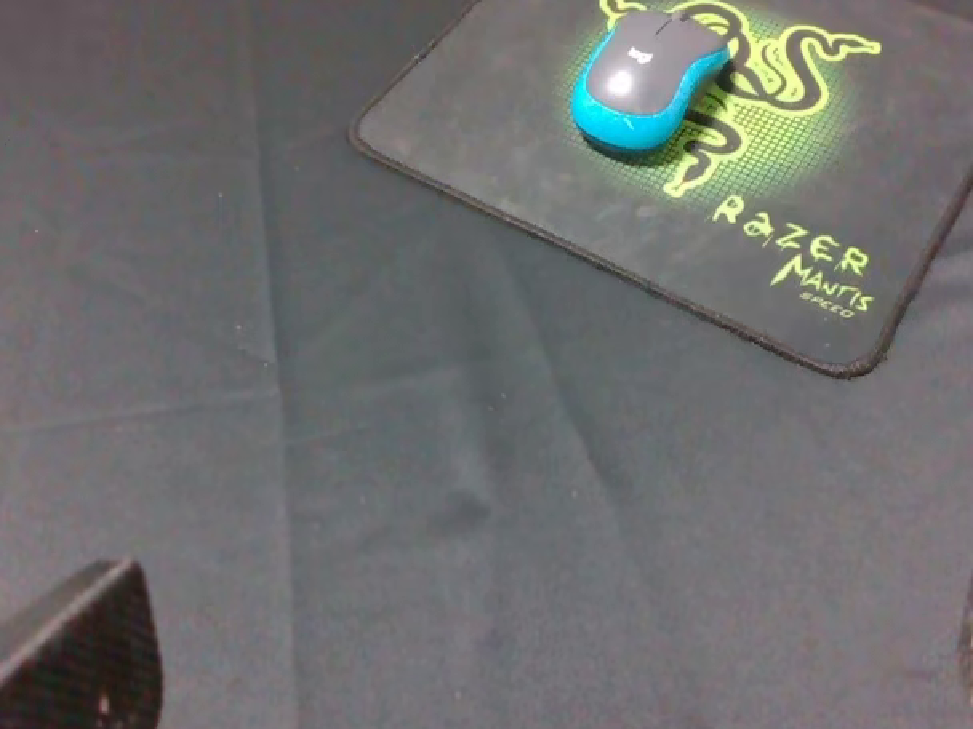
How far to the left or right of where the gripper is pointing is the mouse? Answer: 58 mm right
How far away from the viewer does the mouse sit? Answer: 444 mm
